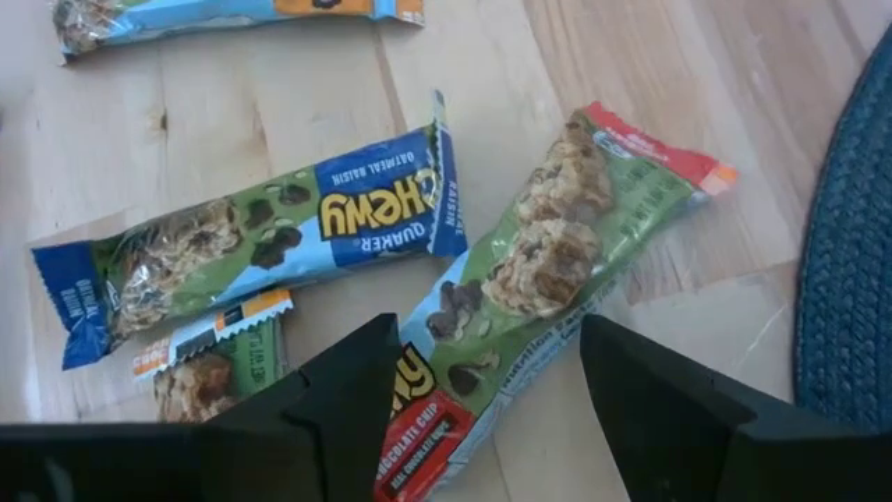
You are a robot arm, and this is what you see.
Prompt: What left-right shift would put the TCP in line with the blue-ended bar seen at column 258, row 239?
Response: 0.061 meters to the left.

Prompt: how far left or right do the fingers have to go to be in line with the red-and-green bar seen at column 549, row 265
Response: 0.013 meters to the right.

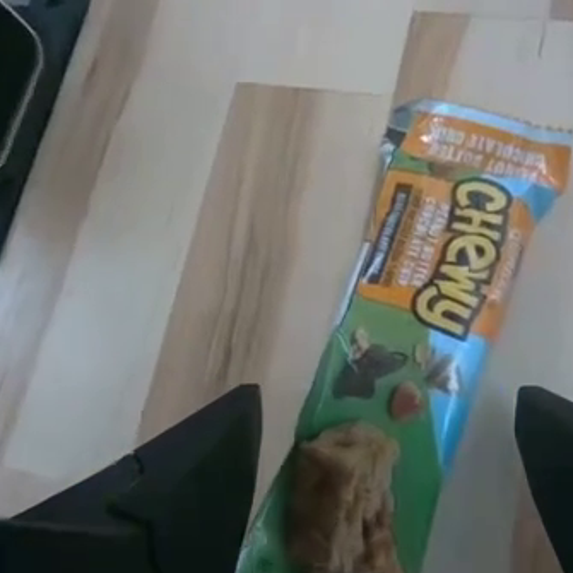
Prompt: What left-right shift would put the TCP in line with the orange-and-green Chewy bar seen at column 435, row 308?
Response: 0.009 meters to the right.

